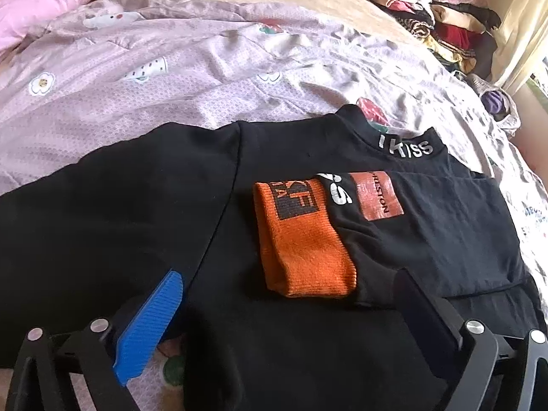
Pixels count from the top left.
What width must the gripper clear to close on the orange cuff @ 304,256?
The span of the orange cuff @ 304,256 from edge to edge is 5.3 centimetres.
What depth would a depth sensor at the camera report for the orange cuff @ 304,256?
The camera sees the orange cuff @ 304,256 at a depth of 15.6 centimetres.
